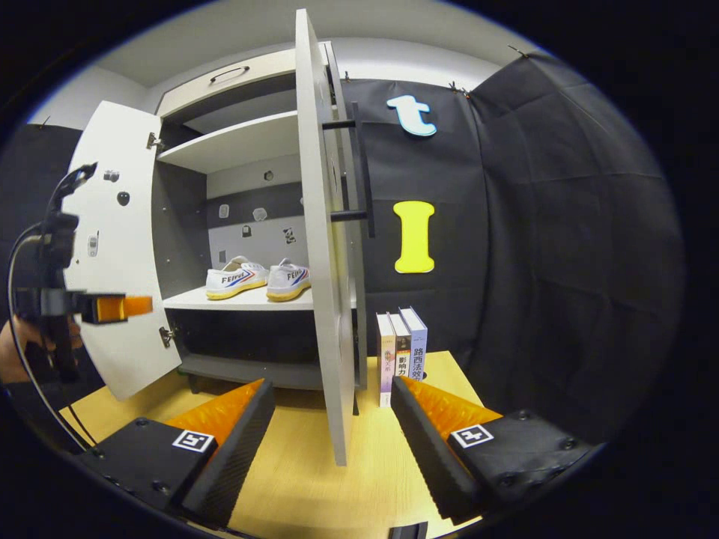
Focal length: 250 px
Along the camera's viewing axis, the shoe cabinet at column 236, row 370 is 46.2 cm out.
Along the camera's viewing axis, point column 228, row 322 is 74.0 cm out.
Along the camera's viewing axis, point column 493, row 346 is 88.0 cm out.
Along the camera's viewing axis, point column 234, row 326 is 74.0 cm out.
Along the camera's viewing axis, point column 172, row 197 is 49.6 cm out.
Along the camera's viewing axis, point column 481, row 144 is 84.3 cm out.
